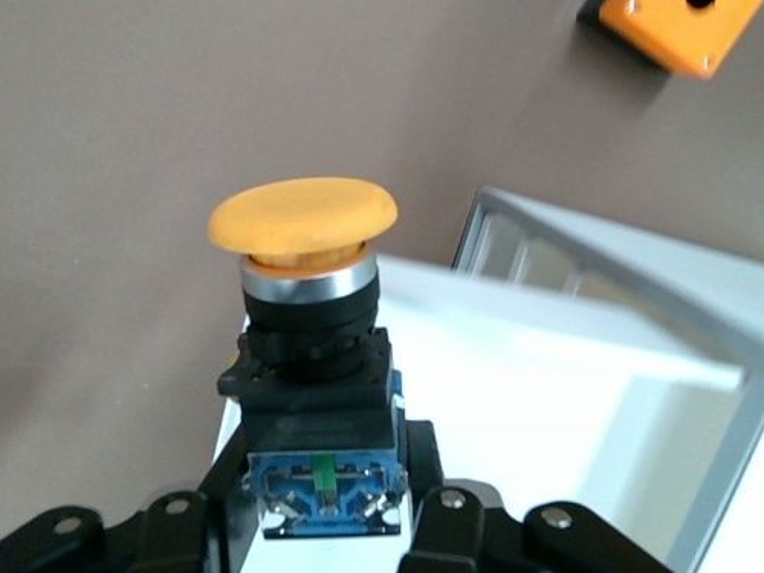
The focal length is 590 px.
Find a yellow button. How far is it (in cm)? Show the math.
Position in the image: (298, 217)
Endpoints: (209, 233), (395, 208)
Size in pixels = √((395 − 209)² + (233 − 208)²) = 188 px
Actual size ≈ 4.0 cm
Depth = focal length × actual size ÷ size in pixels = 590 × 4.0 ÷ 188 = 12.6 cm
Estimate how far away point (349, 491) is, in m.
0.132
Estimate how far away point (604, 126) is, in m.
0.447
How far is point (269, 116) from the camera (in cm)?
41.2
